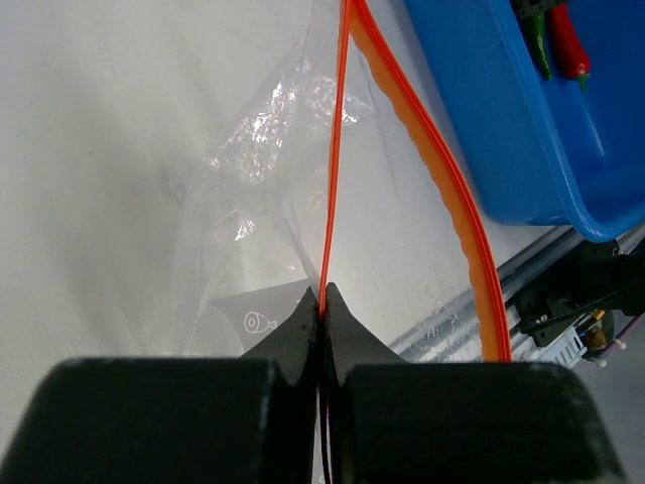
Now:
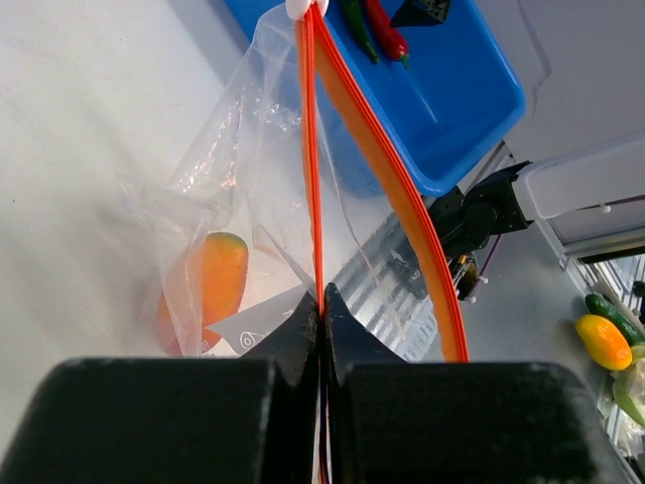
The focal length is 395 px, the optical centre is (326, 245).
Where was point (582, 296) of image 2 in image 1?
out of view
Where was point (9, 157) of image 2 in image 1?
[191, 124]
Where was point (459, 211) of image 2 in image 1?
[612, 262]
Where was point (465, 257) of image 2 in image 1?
[602, 313]
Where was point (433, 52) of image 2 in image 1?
[622, 76]
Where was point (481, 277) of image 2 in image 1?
[617, 341]
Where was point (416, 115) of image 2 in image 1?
[581, 143]
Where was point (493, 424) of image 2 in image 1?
on the gripper
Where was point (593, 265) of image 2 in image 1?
out of view
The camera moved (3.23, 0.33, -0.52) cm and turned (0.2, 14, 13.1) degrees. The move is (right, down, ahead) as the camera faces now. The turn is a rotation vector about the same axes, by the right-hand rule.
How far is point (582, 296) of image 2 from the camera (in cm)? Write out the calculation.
Same point in image 1: out of view, so can't triangulate
Estimated depth ≈ 77.8 cm
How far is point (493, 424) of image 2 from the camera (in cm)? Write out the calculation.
Same point in image 1: it moves with the camera, so can't triangulate
Estimated depth ≈ 3.1 cm
